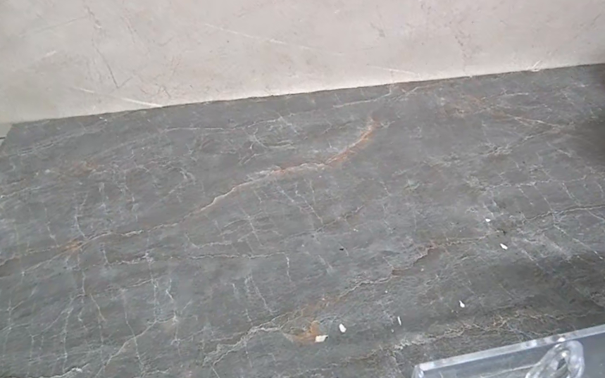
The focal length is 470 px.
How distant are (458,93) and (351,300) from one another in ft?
0.85

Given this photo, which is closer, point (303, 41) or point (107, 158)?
point (107, 158)

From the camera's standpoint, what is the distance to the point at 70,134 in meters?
0.44

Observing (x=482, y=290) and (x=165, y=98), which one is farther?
(x=165, y=98)

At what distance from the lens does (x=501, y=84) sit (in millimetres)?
472

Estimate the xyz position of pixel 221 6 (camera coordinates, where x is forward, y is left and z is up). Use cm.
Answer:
(45.5, 7.7, 15.5)

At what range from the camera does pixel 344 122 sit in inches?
17.03

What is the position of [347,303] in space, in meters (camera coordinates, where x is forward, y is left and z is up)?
(0.283, -0.027, -0.065)

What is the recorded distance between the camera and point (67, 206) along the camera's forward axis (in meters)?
0.36

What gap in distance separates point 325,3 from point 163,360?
34.1cm

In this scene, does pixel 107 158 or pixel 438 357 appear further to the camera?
pixel 107 158

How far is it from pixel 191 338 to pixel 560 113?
1.177 ft

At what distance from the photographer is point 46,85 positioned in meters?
0.47

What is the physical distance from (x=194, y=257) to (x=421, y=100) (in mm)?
261

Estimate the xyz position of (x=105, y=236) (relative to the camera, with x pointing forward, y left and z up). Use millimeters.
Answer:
(335, 143, -33)

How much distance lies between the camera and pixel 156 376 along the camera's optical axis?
0.817 ft

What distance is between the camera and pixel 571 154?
38.7cm

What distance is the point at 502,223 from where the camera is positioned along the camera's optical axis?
331 millimetres

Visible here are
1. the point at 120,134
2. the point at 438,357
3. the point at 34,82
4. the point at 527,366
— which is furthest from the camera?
the point at 34,82

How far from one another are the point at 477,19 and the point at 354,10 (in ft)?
0.41

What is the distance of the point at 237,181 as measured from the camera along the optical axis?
37.6 centimetres

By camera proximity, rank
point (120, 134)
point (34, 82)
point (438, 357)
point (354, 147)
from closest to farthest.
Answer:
point (438, 357) < point (354, 147) < point (120, 134) < point (34, 82)

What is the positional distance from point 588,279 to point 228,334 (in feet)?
0.72
